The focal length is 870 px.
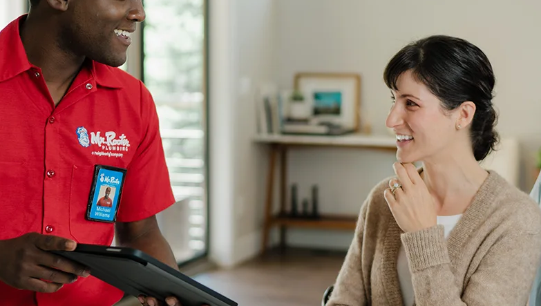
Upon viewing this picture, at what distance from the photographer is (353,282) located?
2.03 m

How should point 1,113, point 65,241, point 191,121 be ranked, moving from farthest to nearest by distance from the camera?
1. point 191,121
2. point 1,113
3. point 65,241

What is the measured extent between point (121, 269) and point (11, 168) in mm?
438

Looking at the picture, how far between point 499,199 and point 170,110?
388 centimetres

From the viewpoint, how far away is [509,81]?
6.18 meters

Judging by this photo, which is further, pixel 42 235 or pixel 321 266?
pixel 321 266

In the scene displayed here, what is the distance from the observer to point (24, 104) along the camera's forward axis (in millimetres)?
1796

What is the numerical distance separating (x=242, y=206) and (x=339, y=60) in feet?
4.42

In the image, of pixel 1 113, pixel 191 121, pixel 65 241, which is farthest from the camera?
pixel 191 121

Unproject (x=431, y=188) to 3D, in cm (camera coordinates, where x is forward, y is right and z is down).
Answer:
(204, 38, 8)

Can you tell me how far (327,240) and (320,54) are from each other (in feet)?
4.73

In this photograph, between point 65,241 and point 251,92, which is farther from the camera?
point 251,92

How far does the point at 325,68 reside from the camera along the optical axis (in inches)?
262

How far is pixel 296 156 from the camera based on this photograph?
676cm

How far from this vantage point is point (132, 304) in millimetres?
5006

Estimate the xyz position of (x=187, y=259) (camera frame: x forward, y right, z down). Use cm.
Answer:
(586, -55, 71)

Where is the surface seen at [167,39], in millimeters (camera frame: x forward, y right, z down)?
(5490, -648, -718)

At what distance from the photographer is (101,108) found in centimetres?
191

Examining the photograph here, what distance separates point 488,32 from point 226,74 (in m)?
1.90

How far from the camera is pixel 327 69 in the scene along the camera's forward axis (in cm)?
664

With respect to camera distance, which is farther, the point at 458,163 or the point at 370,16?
the point at 370,16

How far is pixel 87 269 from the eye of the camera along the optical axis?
1.51 meters

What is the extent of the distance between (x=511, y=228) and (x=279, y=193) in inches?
194
